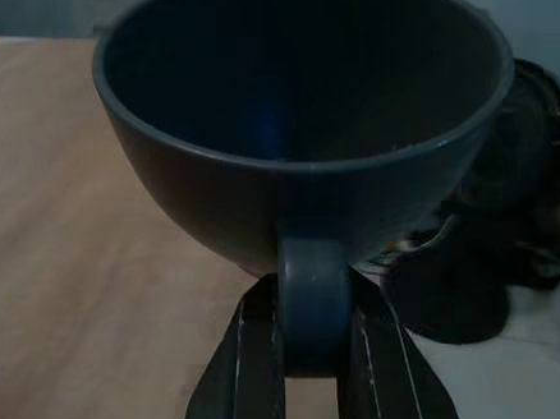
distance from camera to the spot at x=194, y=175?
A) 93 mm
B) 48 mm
A)

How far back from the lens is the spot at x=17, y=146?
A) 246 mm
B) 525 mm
B)

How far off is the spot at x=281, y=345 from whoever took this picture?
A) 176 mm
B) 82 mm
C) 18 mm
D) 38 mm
B)

